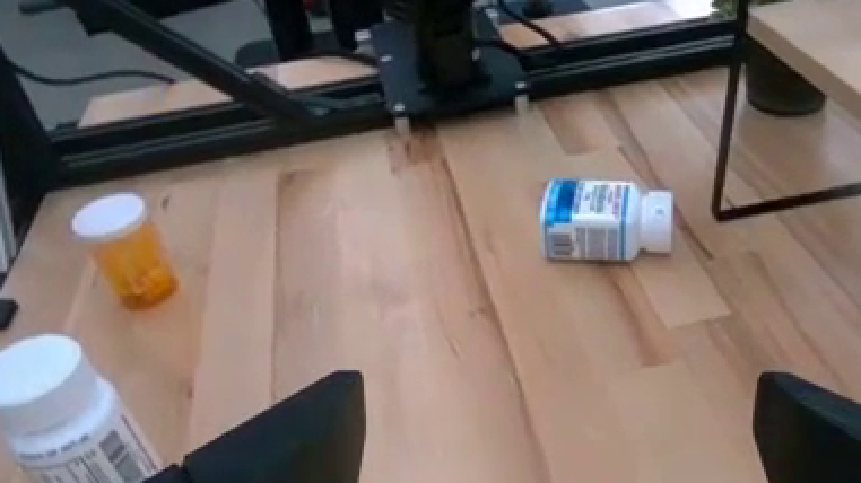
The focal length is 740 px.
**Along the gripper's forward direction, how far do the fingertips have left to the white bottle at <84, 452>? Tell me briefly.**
7.1 in from the fingertips.

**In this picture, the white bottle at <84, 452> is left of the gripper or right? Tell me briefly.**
From what I can see, left.

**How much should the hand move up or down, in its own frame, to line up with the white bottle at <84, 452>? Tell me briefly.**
You need 5.2 in down.

